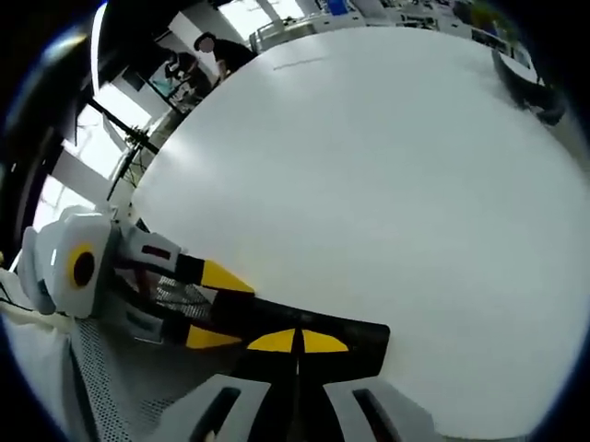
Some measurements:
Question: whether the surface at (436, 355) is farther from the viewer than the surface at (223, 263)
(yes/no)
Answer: no

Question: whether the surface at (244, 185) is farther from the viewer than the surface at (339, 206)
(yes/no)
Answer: yes

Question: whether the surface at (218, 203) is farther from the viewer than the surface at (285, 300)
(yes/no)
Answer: yes

